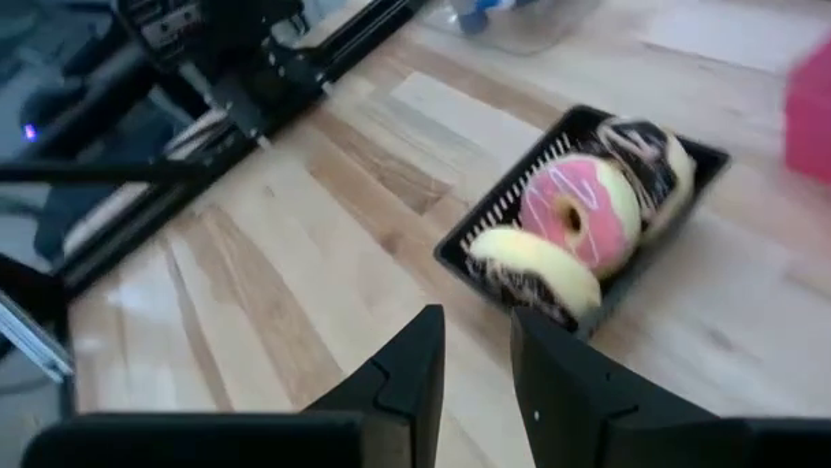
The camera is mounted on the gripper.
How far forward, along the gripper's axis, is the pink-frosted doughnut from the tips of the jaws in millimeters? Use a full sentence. The along-axis distance from the fingertips to the pink-frosted doughnut works out to 166 millimeters.
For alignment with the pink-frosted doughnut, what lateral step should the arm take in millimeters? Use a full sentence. Compared with the fingertips, the pink-frosted doughnut sits off to the side by 76 millimeters to the right.
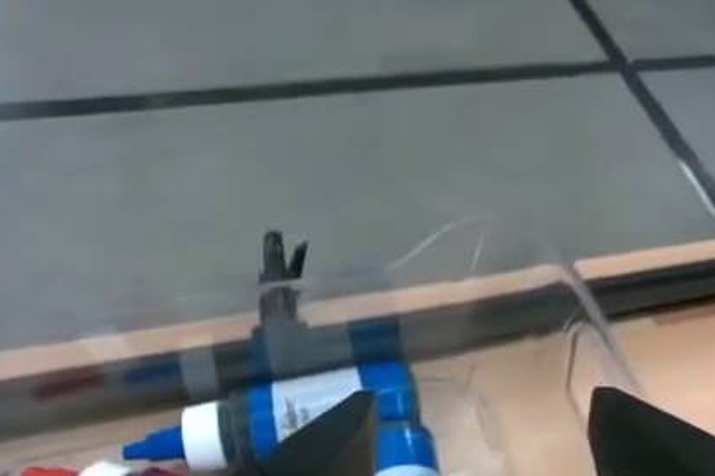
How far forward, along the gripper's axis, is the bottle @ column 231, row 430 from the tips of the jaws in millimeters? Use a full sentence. The along-axis distance from the fingertips to the bottle @ column 231, row 430 works out to 95 millimeters.
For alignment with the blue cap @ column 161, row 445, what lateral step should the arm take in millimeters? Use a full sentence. Compared with the fingertips, the blue cap @ column 161, row 445 sits off to the side by 121 millimeters to the left.
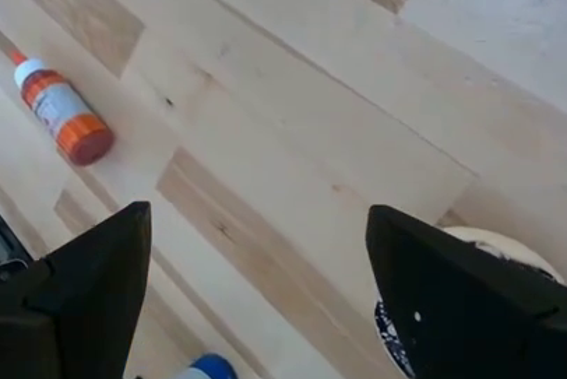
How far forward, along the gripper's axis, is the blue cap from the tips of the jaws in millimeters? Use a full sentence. The along-axis distance from the fingertips to the blue cap works out to 130 millimeters.
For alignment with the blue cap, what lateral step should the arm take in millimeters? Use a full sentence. Compared with the fingertips, the blue cap sits off to the side by 14 millimeters to the left.
